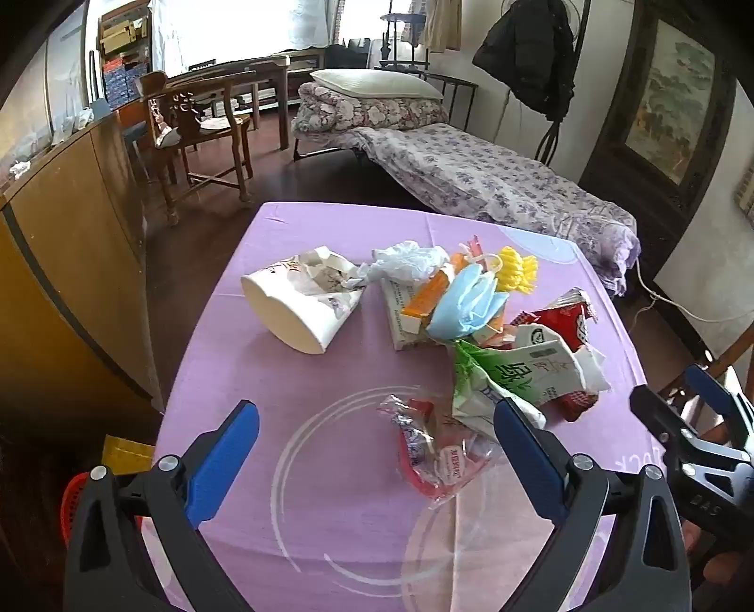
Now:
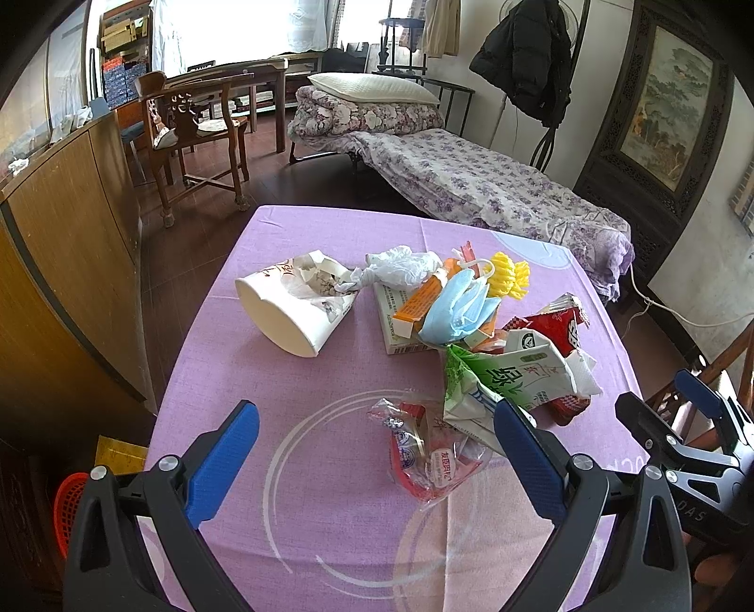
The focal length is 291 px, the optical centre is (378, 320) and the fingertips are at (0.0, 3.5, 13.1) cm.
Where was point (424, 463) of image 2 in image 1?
[433, 461]
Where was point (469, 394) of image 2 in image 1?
[479, 391]
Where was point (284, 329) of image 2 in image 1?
[291, 326]
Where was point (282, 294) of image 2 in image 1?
[289, 291]
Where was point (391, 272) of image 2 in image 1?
[398, 267]
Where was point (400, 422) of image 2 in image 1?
[409, 419]
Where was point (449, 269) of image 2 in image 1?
[456, 264]
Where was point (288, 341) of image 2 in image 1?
[295, 338]
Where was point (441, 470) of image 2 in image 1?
[450, 467]
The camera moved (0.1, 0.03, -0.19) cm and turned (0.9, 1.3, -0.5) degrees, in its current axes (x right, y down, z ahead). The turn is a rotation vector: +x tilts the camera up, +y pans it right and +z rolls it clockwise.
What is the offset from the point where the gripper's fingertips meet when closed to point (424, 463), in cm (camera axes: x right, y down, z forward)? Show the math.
Same point in image 1: (433, 461)
Lens distortion: too large to triangulate
Estimated depth ≈ 14.0 cm
Right of the camera ≈ 2.4 cm
Down from the camera ≈ 7.6 cm
From the fingertips = (right, down, depth) - fingertips = (2.4, 7.6, 14.0) - (0.0, 3.5, 13.1) = (2.4, 4.1, 0.9) cm
Is that point where the fingertips would close? no
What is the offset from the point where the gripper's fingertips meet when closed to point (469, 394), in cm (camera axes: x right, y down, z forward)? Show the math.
Same point in image 1: (479, 391)
Lens distortion: small
Corrected for the turn = (479, 391) rotated by (-0.9, -1.3, 0.5) degrees = (471, 396)
Parallax in x = 471 - 469 = 2 px, too small to triangulate
Estimated depth ≈ 14.8 cm
Right of the camera ≈ 4.9 cm
Down from the camera ≈ 4.0 cm
From the fingertips = (right, down, depth) - fingertips = (4.9, 4.0, 14.8) - (0.0, 3.5, 13.1) = (4.9, 0.5, 1.7) cm
Is that point where the fingertips would close? maybe
